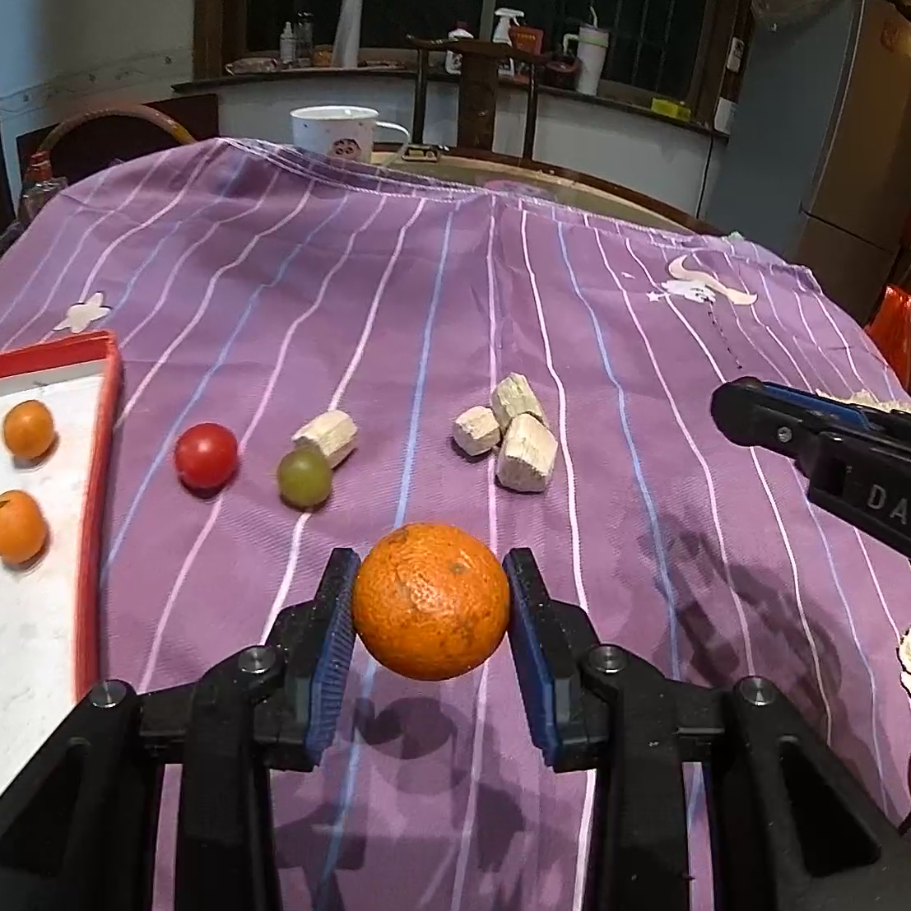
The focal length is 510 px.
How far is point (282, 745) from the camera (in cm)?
6.4
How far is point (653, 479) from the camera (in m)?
0.262
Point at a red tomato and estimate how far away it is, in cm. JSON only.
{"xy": [208, 446], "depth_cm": 22.0}
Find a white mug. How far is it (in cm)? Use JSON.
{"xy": [336, 131], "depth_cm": 47.5}
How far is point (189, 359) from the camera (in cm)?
29.8
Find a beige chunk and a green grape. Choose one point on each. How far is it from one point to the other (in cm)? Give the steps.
Beige chunk: pixel (527, 453), depth ≈ 23.5 cm
Green grape: pixel (304, 472), depth ≈ 21.8 cm
Offset across the image ≈ 10.2 cm
Depth offset = 23.5 − 21.8 = 1.7 cm
Straight-line distance = √(offset across the image² + depth offset²) = √(10.2² + 1.7²) = 10.3 cm
